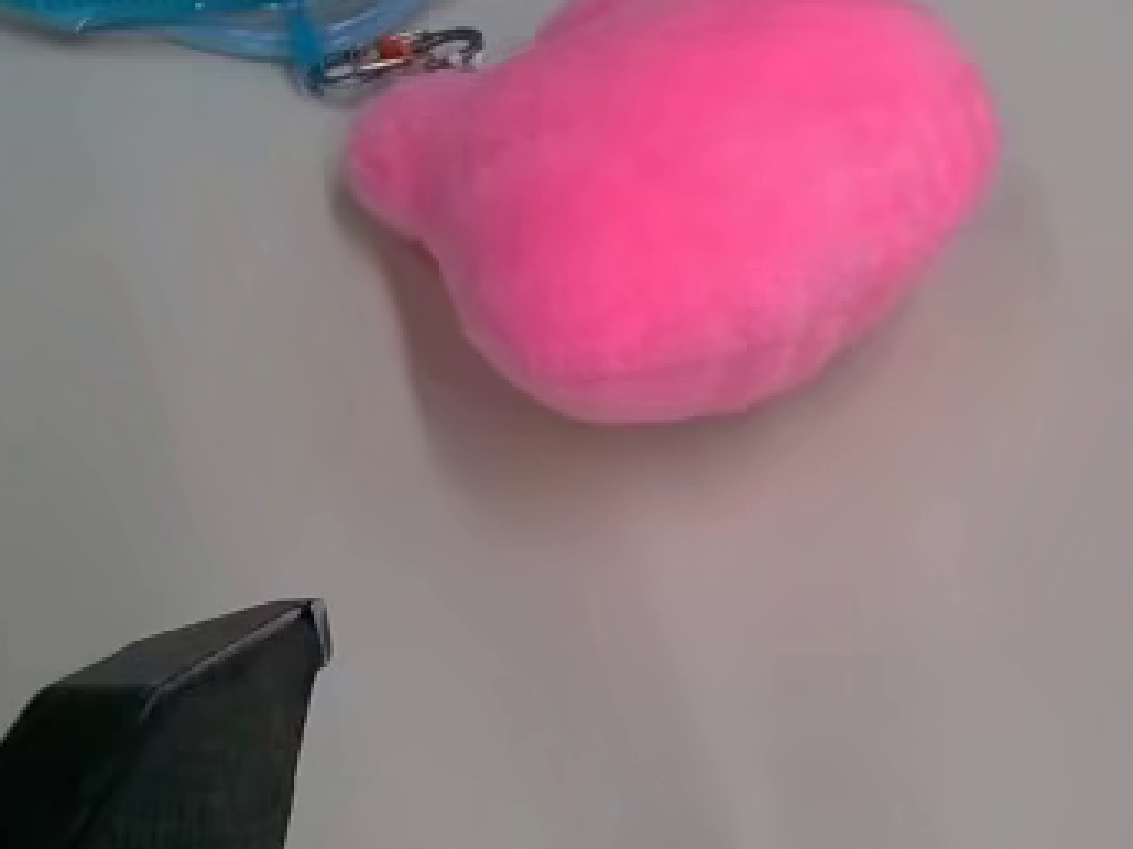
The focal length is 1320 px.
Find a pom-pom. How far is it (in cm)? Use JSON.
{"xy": [685, 186], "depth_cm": 18.4}
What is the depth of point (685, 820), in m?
0.19
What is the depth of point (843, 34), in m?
0.20
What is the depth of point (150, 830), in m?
0.07
